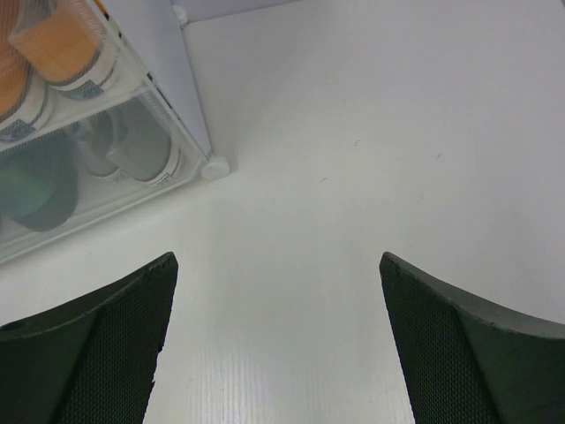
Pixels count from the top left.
The estimated depth of point x=505, y=149 from the camera is 0.382 metres.
From the lens, point x=62, y=90 is about 0.301 metres away.
Point x=265, y=133 and point x=340, y=345 are 0.270 metres apart.
Point x=265, y=133 appears at a camera distance of 0.449 metres.
